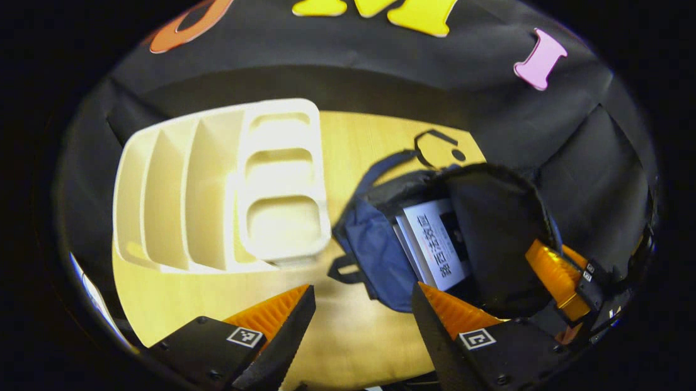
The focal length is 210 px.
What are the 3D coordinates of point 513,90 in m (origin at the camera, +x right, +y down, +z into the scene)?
(0.463, -0.365, 0.348)

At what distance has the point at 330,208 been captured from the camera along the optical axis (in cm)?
38.7

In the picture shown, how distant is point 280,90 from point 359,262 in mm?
475

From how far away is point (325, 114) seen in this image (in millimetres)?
522

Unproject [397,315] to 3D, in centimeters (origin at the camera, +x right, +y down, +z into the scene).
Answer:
(8.6, 24.8, 29.4)

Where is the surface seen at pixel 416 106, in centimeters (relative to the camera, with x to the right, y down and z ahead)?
(18.9, -29.8, 50.2)

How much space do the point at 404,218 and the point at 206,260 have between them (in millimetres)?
369

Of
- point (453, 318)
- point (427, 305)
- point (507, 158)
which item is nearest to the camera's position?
point (453, 318)

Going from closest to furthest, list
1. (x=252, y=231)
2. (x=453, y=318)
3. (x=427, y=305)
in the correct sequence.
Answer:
1. (x=453, y=318)
2. (x=427, y=305)
3. (x=252, y=231)

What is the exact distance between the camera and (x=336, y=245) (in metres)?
0.35

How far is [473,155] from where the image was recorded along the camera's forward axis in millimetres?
557

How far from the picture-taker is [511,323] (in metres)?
0.05

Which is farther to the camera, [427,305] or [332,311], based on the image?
[332,311]

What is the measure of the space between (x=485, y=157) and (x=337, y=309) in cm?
66.0

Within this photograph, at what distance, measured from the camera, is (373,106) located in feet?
1.67

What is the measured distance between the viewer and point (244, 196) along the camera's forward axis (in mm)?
206

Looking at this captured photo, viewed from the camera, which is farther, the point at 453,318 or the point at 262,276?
the point at 262,276

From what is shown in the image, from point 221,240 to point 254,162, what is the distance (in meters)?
0.21

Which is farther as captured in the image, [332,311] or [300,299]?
[332,311]

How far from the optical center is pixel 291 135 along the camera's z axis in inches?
9.68

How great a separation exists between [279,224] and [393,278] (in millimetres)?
221

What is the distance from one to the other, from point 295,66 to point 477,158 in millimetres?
615

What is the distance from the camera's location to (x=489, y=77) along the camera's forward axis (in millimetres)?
337
